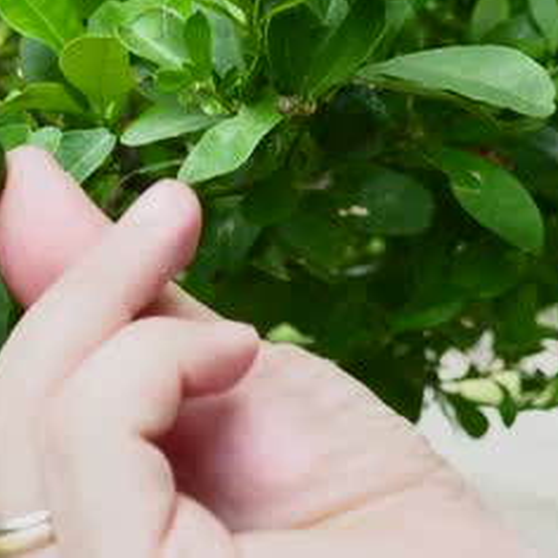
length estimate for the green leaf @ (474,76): 4.7 cm
